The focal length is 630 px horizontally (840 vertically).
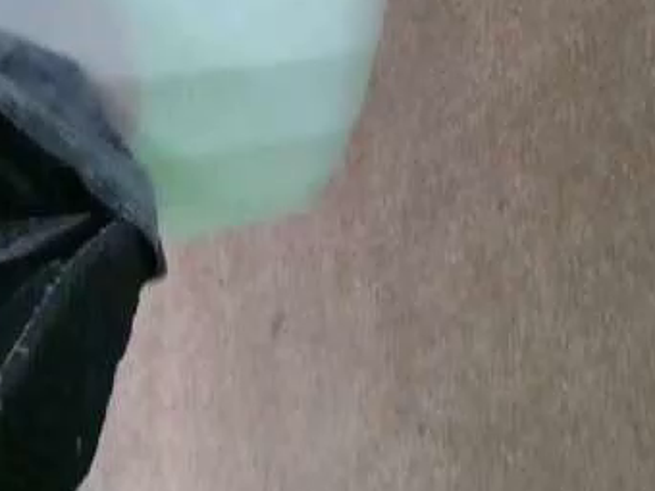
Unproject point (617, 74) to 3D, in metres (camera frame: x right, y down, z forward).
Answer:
(0.161, -0.071, 0.333)

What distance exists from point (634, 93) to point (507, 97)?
81 mm

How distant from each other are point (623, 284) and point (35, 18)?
0.30 meters

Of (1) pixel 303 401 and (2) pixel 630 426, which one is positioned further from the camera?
(1) pixel 303 401

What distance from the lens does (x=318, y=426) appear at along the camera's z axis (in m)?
0.47

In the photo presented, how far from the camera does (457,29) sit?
0.42 meters

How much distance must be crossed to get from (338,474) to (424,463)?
7.7 centimetres

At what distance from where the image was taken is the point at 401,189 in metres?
0.44

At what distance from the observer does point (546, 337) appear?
0.34 metres

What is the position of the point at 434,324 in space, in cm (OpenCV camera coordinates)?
(6.9, 3.8, 40.2)

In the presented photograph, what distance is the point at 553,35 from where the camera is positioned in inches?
14.44

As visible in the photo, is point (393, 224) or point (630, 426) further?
point (393, 224)

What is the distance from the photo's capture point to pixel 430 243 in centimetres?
41.5

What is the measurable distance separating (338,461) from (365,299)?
8.7 cm

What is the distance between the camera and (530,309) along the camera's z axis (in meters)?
0.35

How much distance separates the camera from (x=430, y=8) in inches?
17.46

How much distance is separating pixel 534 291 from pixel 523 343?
2.3 cm

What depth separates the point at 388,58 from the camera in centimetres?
46.5

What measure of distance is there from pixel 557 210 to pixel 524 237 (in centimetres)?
2.3

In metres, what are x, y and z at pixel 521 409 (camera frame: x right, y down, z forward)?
(0.109, 0.069, 0.348)
